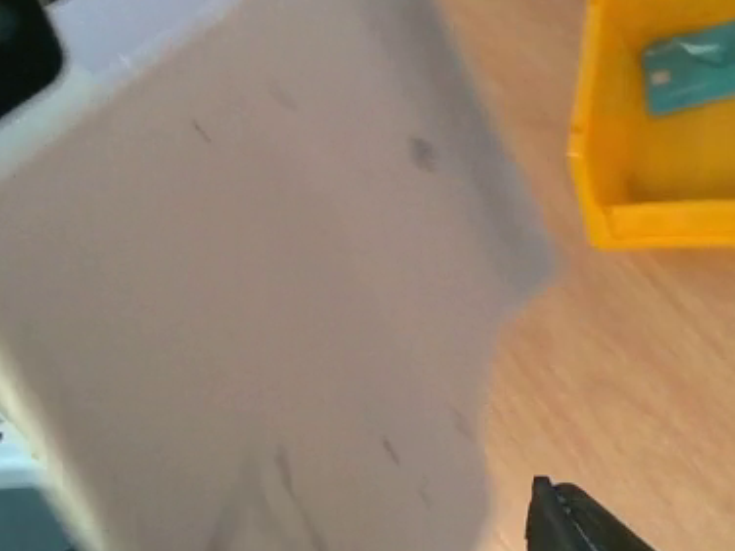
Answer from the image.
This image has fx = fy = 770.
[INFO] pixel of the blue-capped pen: Can't see any blue-capped pen
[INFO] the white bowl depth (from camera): No white bowl in this image
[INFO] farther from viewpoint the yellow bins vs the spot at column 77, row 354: The yellow bins
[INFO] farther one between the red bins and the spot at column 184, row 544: Not in this picture
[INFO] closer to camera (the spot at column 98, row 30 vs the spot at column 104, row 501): The spot at column 104, row 501
